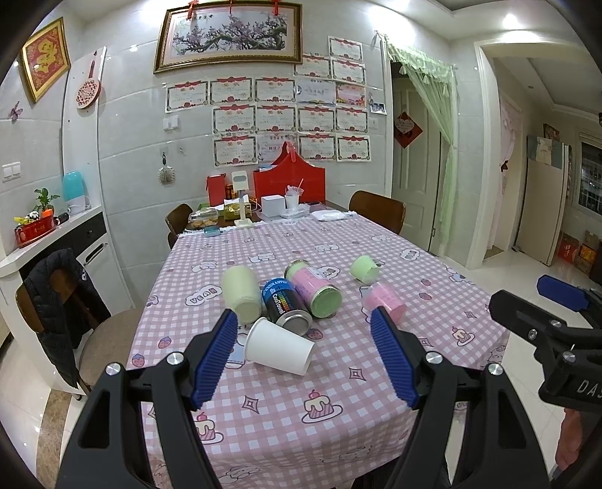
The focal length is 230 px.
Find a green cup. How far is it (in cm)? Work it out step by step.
Pixel: (364, 269)
Edges: (357, 278), (374, 262)
Size in the image = sqrt((374 - 357)^2 + (278 - 262)^2) = 23 px
True size ≈ 5.4 cm
Depth = focal length * true size / size in the image = 230 * 5.4 / 23 = 54.0 cm
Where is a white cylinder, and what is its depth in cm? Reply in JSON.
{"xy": [270, 345], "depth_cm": 29.7}
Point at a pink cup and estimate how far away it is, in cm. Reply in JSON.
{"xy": [381, 294], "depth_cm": 40.5}
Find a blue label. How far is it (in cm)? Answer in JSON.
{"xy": [278, 284], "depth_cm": 42.7}
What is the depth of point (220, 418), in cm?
23.3
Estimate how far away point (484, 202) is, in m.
1.704
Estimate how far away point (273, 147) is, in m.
1.366
